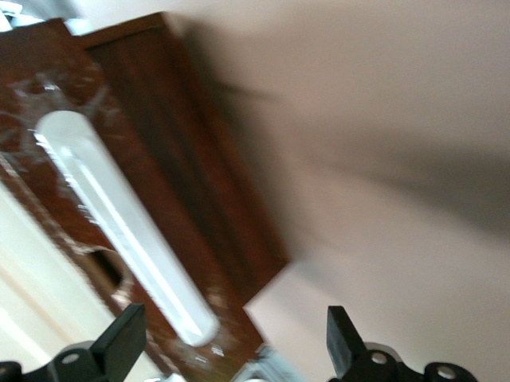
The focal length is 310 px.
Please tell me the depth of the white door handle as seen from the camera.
The camera sees the white door handle at a depth of 24.2 cm.
